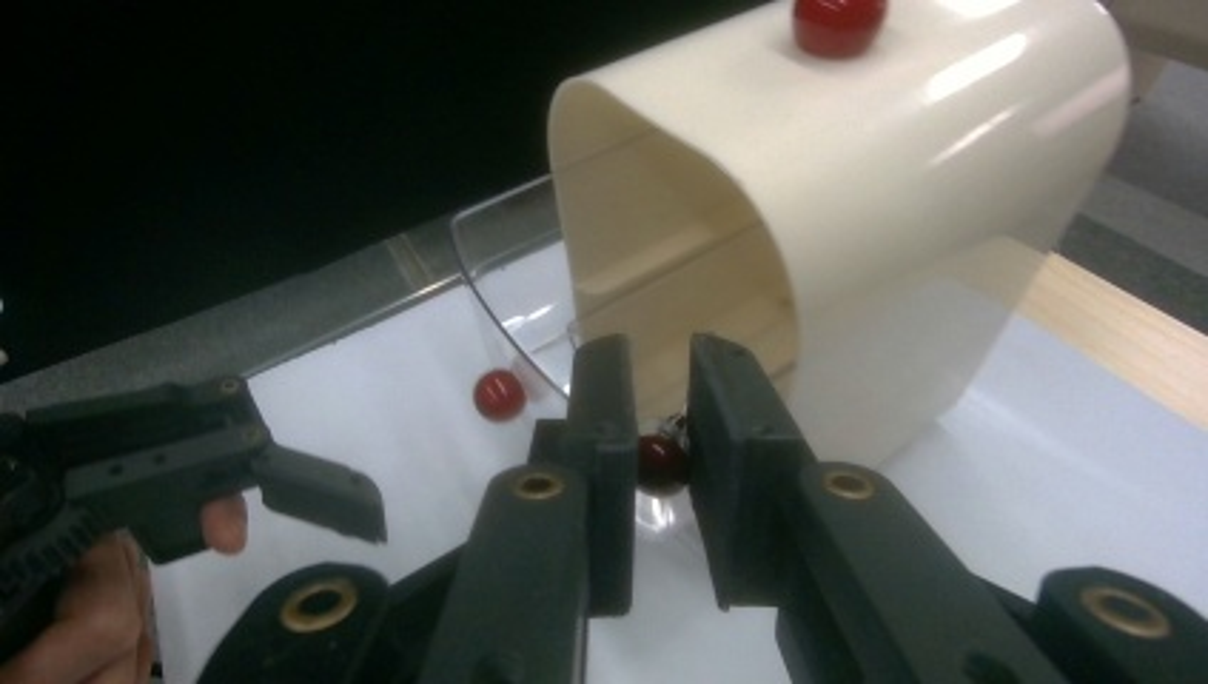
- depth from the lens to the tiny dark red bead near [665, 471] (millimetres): 93
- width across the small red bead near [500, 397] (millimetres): 16
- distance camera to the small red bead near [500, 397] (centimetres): 19.4
